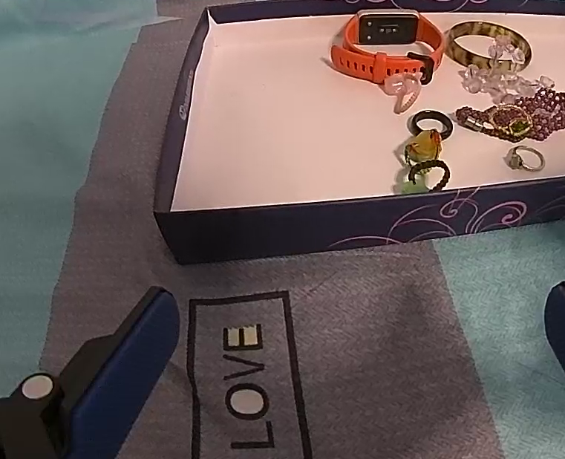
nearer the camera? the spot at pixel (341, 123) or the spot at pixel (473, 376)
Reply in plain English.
The spot at pixel (473, 376) is in front.
